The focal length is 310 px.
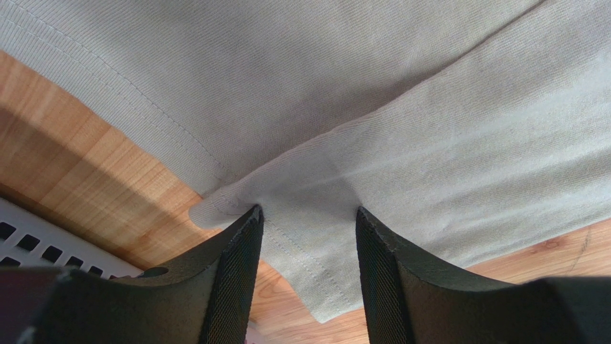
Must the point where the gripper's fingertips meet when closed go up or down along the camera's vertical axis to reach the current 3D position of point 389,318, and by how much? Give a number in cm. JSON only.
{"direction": "down", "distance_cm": 2.0}

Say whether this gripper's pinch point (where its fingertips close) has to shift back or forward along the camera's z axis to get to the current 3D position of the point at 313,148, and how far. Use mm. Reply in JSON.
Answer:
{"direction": "back", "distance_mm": 22}

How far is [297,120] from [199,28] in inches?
1.81

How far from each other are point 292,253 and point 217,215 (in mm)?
47

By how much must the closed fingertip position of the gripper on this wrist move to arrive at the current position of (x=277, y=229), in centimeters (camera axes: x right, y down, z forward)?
(-1.6, 0.9, 1.0)

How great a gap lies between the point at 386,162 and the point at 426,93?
0.105ft

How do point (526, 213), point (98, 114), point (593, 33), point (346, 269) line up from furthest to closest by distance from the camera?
point (346, 269) → point (526, 213) → point (98, 114) → point (593, 33)

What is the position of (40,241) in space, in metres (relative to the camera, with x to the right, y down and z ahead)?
(-0.127, 0.031, 0.145)

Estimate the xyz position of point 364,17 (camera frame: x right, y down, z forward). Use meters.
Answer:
(0.017, -0.049, 0.095)

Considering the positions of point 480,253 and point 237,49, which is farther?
point 480,253

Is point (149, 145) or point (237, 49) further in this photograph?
point (149, 145)

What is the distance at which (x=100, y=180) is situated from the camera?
0.477ft

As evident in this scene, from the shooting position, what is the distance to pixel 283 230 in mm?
160

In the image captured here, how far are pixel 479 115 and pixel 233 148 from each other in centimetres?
9.7

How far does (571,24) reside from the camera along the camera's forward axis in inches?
3.66

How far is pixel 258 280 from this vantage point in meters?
0.197

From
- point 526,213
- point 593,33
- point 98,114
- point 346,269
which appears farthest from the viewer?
point 346,269

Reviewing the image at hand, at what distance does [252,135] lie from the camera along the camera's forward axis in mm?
127

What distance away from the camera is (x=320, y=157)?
12.9 cm

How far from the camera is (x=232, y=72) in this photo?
0.111 meters

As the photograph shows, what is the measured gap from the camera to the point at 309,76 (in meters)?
0.109

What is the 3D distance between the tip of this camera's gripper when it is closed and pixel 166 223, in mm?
77

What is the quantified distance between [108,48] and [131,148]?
1.65 inches

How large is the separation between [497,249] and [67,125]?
0.685 ft

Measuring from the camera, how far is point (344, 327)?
0.235 metres

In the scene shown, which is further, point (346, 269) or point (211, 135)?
point (346, 269)

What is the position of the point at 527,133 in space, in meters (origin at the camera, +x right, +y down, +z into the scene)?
(0.084, -0.016, 0.118)
